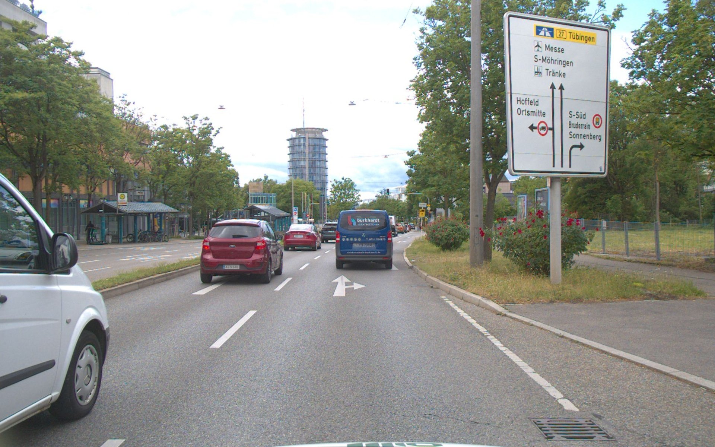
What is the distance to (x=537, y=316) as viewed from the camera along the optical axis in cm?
908

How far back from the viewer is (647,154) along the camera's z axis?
16053 mm

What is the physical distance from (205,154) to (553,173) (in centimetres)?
5935

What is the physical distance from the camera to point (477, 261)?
53.8 ft

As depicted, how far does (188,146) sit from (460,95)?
5864cm

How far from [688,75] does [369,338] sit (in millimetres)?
9295

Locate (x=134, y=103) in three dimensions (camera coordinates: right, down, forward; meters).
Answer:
(-23.03, -11.15, 60.42)

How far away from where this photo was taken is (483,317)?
9.49m

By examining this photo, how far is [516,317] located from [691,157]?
30.4 ft

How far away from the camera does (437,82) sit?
19158 mm

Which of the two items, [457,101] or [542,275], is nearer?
[542,275]

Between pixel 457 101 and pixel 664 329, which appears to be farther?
pixel 457 101

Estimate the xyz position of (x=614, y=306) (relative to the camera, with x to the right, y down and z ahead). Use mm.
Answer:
(4081, 1335, 9772)

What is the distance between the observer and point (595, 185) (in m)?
66.9

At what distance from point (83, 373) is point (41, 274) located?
967 millimetres

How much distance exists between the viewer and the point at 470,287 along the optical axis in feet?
39.7

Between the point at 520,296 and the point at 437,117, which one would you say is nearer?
the point at 520,296

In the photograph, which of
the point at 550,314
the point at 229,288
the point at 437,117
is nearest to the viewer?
the point at 550,314

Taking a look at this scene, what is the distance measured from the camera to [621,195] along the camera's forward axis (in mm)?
67231

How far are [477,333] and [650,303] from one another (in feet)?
11.9

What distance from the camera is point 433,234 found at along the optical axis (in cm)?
2815

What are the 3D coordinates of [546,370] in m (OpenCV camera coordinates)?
(1.92, 1.50, 6.31)

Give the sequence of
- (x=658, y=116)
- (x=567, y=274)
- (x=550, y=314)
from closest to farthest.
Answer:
(x=550, y=314)
(x=567, y=274)
(x=658, y=116)
